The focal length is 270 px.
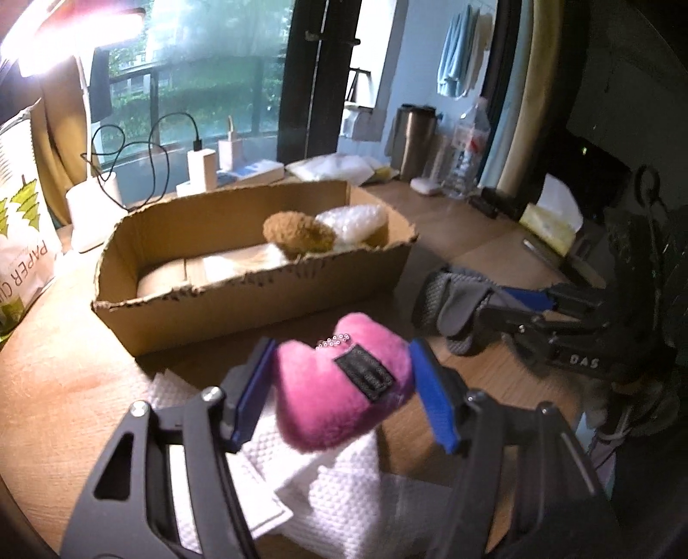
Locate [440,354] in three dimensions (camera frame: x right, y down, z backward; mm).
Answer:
(85, 66, -208)

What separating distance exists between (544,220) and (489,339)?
34.3 cm

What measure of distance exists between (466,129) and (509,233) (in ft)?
0.700

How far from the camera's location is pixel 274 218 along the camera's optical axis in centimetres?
23.0

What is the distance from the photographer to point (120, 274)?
16.8cm

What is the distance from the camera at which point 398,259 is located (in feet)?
0.729

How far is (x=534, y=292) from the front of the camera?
187mm

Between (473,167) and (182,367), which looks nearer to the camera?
(182,367)

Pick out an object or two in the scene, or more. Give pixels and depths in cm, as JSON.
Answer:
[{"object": "cardboard box", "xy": [241, 301], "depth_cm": 16.6}, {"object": "pink plush heart", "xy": [339, 387], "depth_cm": 9.4}]

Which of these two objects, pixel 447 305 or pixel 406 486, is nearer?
pixel 406 486

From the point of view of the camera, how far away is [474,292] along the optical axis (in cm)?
20.1

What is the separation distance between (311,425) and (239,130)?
1.937 feet

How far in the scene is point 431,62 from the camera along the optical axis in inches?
68.21

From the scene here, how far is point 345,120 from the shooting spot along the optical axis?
2.009m

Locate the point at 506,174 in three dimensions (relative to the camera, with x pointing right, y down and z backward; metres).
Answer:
(0.561, -0.349, -0.716)

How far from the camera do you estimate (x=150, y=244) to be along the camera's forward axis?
216 millimetres

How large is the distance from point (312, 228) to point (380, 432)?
170 mm
